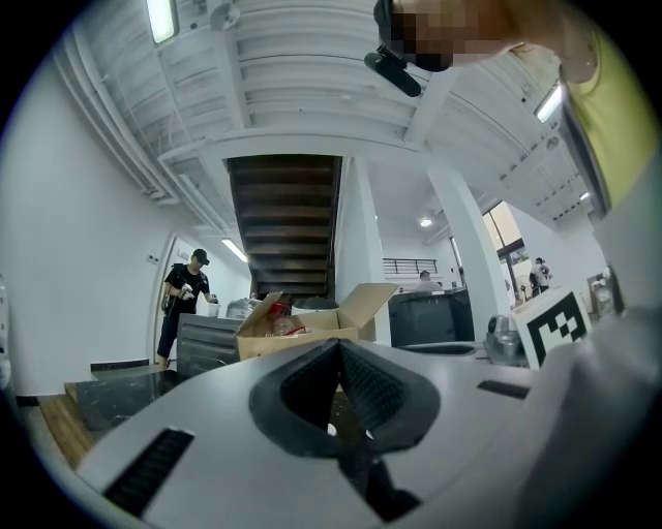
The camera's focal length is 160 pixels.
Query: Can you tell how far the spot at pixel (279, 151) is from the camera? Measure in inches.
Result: 51.3 in
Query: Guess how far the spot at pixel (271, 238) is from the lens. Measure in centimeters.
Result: 208.1 cm
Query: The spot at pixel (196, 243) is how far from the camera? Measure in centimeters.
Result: 241.3 cm
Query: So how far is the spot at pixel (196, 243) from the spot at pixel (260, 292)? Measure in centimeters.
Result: 161.5 cm
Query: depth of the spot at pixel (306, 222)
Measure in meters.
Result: 2.057 m
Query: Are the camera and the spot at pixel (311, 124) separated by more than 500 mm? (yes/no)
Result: yes
